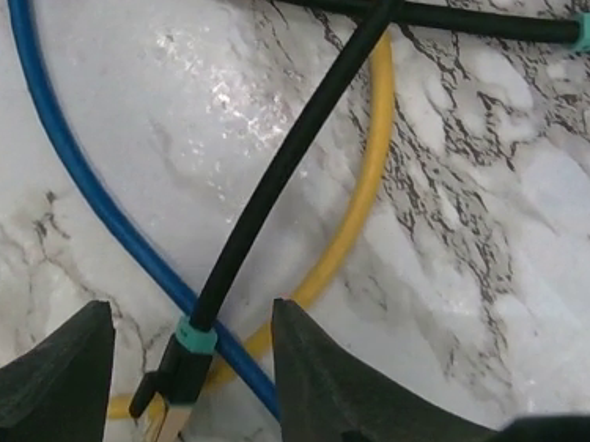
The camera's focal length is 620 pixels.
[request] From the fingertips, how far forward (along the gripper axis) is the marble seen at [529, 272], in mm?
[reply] about 20 mm
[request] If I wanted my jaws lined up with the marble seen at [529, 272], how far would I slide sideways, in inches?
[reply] 3.7 in right
